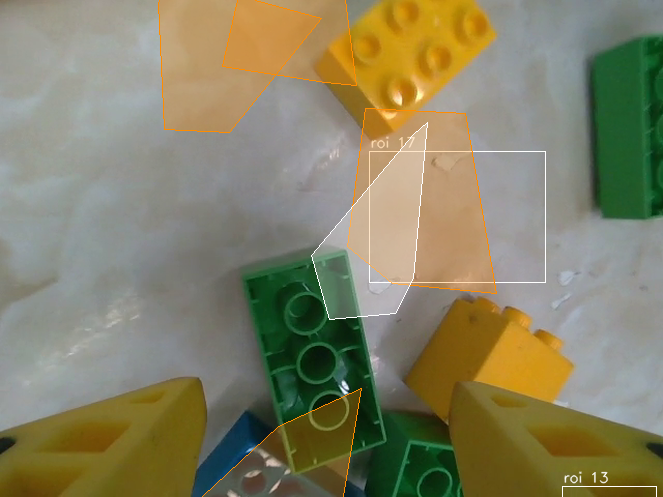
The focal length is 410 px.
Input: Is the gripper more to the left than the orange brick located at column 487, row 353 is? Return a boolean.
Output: true
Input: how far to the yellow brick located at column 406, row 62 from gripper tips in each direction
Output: right by 0.023 metres / up by 0.070 metres / forward by 0.066 metres
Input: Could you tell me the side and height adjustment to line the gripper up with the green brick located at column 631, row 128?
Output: right by 0.110 metres / up by 0.048 metres
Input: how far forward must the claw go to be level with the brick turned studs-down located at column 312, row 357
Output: approx. 0.033 metres
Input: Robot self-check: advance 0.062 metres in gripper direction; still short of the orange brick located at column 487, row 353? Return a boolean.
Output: false
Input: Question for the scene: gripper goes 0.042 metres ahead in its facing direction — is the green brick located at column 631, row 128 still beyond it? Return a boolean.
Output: true
